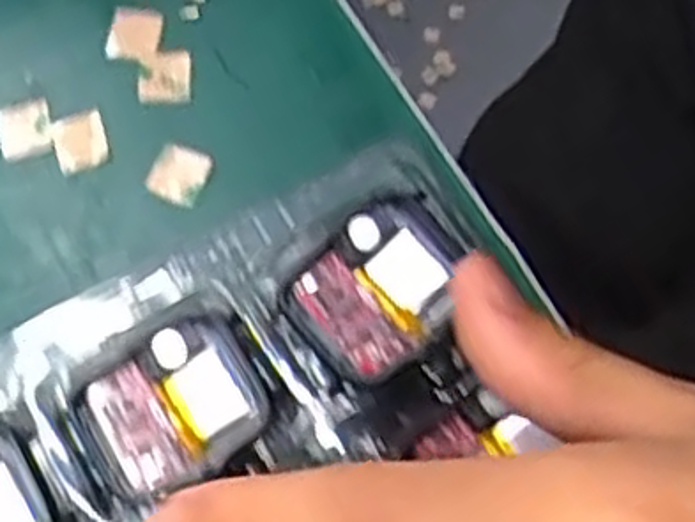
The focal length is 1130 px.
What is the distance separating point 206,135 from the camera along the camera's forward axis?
1.096ft

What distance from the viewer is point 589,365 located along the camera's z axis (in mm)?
216

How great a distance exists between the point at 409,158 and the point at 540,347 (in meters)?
0.10

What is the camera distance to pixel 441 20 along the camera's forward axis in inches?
46.18

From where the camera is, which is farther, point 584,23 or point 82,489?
point 584,23

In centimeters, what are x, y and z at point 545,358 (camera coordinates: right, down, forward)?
(3.8, 1.9, 21.6)

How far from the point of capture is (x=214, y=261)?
0.974 feet

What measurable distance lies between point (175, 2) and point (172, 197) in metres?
0.06

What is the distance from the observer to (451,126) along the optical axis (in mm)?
1135

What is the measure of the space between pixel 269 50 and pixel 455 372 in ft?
0.40

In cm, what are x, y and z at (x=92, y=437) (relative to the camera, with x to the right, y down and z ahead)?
(-6.0, 4.2, 26.8)

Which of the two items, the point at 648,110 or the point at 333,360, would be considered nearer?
the point at 333,360

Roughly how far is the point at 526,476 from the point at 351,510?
0.03 meters

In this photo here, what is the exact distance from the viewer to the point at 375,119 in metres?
0.33

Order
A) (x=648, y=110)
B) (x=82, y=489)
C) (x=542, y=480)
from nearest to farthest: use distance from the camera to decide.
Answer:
(x=542, y=480), (x=82, y=489), (x=648, y=110)

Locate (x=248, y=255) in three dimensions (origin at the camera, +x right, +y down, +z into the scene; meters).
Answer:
(-0.026, -0.001, 0.298)

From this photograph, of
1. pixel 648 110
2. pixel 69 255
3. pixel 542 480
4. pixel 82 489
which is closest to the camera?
pixel 542 480

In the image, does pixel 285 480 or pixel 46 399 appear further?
pixel 46 399

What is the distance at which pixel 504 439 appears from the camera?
263mm

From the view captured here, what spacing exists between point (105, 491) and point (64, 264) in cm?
8.5

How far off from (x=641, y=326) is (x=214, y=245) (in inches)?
8.79

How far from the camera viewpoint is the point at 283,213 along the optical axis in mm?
300

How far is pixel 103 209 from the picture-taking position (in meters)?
0.33
